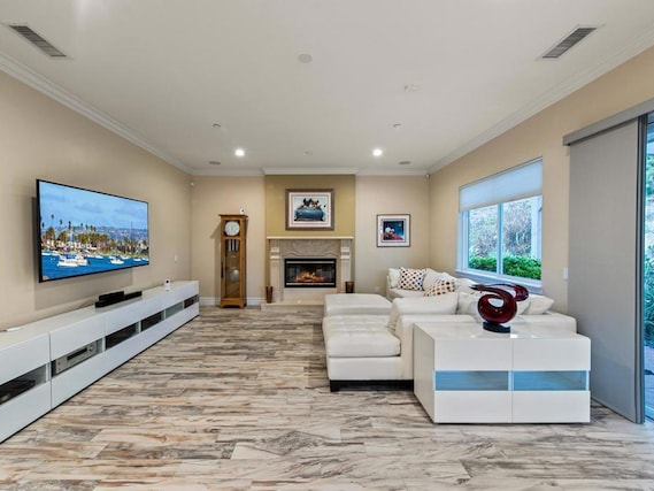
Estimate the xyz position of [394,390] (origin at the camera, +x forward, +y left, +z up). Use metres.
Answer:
(2.87, -0.63, -1.35)

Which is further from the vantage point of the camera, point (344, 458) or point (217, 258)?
point (217, 258)

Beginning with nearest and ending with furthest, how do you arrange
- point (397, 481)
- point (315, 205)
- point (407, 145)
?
point (397, 481) < point (407, 145) < point (315, 205)

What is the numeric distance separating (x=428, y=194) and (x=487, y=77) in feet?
12.7

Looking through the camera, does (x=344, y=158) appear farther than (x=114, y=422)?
Yes

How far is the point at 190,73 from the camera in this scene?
278cm

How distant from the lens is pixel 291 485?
1.75 meters

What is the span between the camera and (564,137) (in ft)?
9.57

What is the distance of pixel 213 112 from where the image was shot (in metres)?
3.61

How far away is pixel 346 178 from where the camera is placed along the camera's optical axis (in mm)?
6431

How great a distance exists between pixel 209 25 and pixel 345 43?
97 centimetres

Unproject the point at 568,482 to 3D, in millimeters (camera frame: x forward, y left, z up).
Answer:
(1753, -1382, -1353)

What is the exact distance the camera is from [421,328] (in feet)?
8.55

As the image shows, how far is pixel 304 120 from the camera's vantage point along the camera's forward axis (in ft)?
12.6

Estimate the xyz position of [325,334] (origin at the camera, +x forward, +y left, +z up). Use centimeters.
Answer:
(340, 1, -97)

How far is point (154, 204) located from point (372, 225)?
161 inches

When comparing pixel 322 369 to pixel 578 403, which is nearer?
pixel 578 403

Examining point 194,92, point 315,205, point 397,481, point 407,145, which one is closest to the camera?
point 397,481

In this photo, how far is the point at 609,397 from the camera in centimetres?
251

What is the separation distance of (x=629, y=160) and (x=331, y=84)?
8.20 feet

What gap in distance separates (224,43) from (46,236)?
92.0 inches

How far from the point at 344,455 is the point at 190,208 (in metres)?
5.72

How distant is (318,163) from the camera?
5990 millimetres
